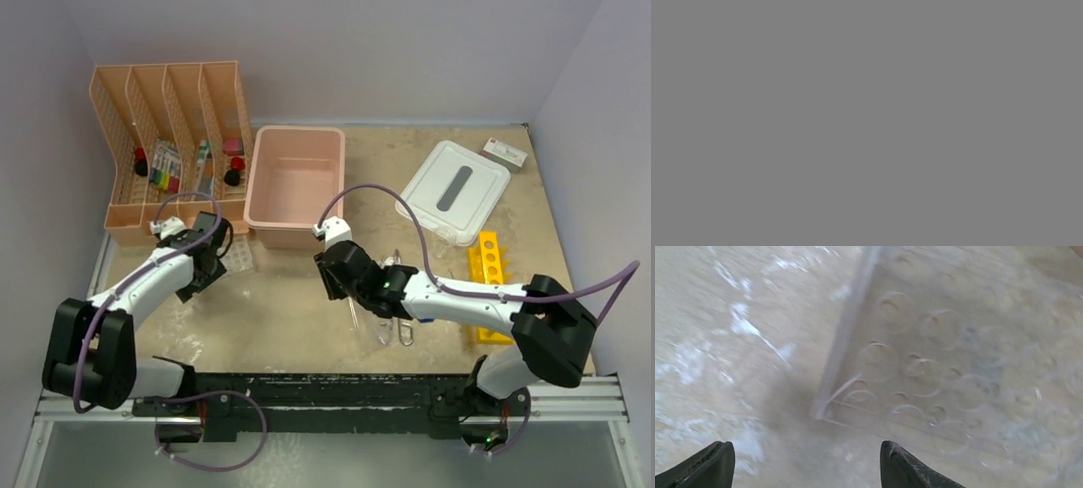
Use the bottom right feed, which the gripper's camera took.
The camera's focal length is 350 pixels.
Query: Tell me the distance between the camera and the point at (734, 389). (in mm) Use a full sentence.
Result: In this image, the depth of the point at (734, 389) is roughly 167 mm.
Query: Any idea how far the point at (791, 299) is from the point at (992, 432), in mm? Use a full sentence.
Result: The 3D distance between the point at (791, 299) and the point at (992, 432) comes to 114 mm.
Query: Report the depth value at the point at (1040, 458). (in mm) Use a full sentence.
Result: The camera sees the point at (1040, 458) at a depth of 181 mm.
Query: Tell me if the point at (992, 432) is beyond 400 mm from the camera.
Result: No
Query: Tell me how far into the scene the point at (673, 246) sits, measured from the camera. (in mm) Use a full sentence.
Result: The camera is separated from the point at (673, 246) by 152 mm.
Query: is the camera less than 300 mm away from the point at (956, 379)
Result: Yes
